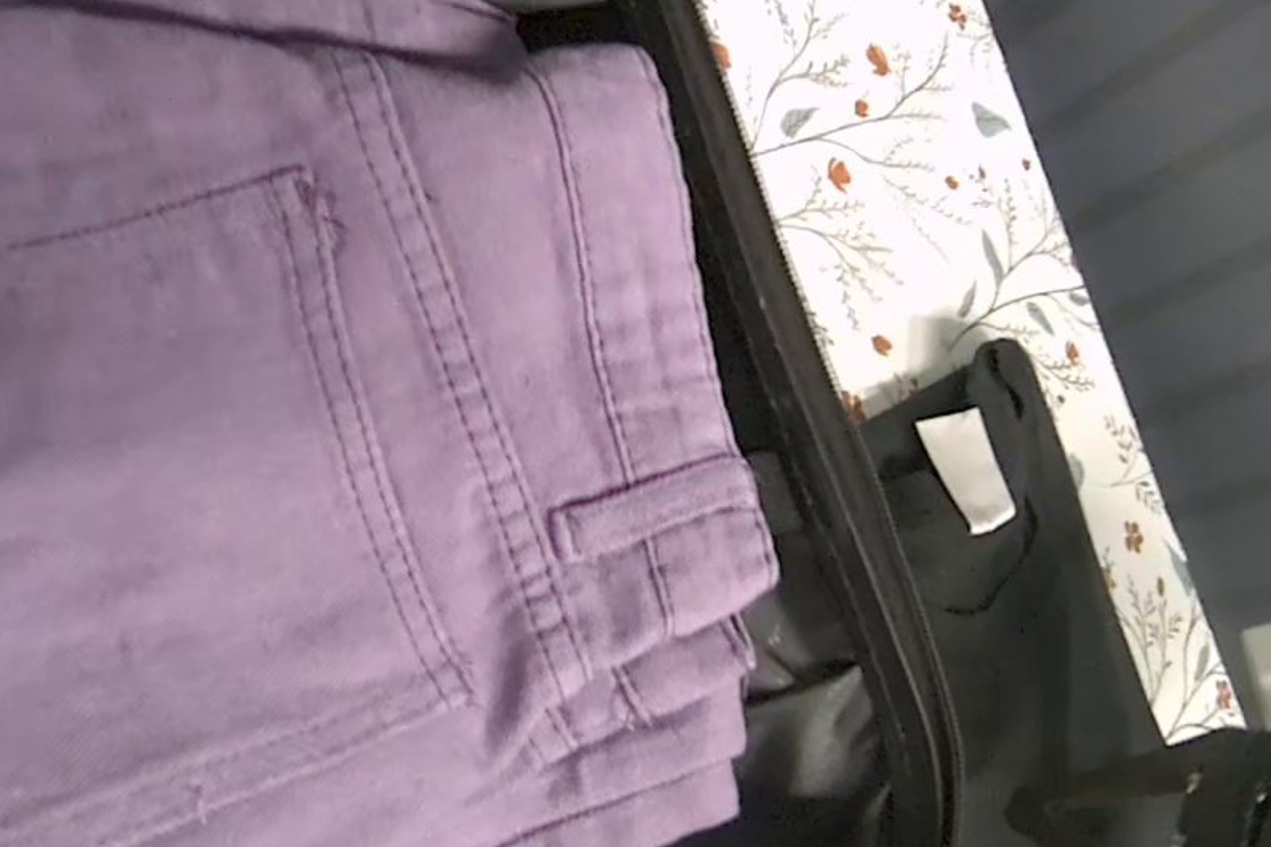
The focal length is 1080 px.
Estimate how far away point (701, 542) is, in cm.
27.6
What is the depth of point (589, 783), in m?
0.282
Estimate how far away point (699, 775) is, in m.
0.288
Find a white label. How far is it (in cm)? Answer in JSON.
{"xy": [953, 433], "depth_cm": 44.3}
